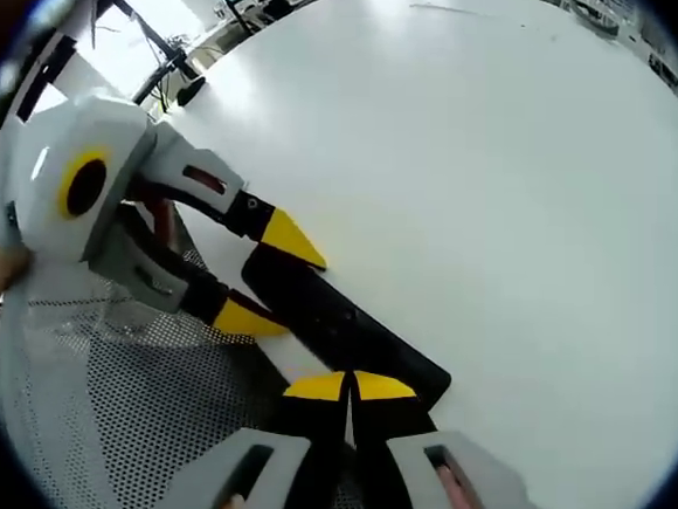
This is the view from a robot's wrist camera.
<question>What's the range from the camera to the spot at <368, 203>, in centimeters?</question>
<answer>Roughly 16.9 cm.</answer>
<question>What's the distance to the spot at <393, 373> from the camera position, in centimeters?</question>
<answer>Its depth is about 11.8 cm.</answer>
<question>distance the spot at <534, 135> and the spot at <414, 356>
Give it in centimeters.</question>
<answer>Just about 20.1 cm.</answer>
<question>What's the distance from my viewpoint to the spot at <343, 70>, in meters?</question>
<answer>That's 0.243 m.</answer>
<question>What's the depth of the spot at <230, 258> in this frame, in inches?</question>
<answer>I'd estimate 7.6 in.</answer>
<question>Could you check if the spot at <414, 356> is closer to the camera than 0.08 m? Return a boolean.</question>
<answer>False</answer>
